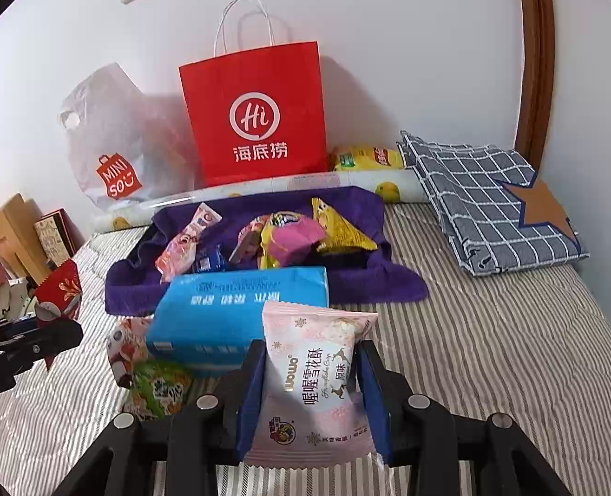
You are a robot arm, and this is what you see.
Between the towel at (363, 278) and the red-and-white packet at (124, 352), which is further from where the shot was taken?
=> towel
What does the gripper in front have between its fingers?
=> It has a pale pink snack packet with Chinese writing between its two blue-lined fingers.
Is the tissue pack at (242, 315) nearer the camera than the checked pillow at (488, 198) is? Reply YES or NO.
=> YES
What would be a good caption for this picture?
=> A robot sorts through colourful snacks on a striped cloth, with shopping bags standing behind.
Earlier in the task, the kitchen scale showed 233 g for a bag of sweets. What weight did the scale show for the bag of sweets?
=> 233 g
Verify: the spot at pixel (108, 194) has smaller depth from the camera than the pink-and-white snack packet at (312, 379). Reply YES or NO.
=> NO
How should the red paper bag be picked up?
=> Lift it gently by its white handles so that the paper doesn't tear or crumple.
